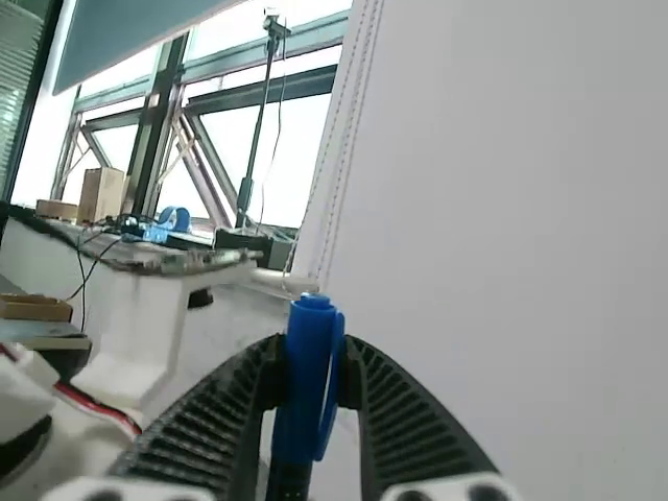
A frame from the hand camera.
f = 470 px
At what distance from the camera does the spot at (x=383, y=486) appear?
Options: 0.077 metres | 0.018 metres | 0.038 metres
0.077 metres
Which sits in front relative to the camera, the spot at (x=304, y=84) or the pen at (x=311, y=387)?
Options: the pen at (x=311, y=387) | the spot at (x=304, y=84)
the pen at (x=311, y=387)
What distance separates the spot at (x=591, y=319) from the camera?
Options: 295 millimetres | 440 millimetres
440 millimetres
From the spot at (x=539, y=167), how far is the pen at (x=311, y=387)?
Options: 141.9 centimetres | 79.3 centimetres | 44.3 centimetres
44.3 centimetres
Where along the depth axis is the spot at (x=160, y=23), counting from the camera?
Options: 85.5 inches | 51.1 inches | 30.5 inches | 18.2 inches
51.1 inches
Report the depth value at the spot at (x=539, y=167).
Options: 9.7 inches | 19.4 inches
19.4 inches
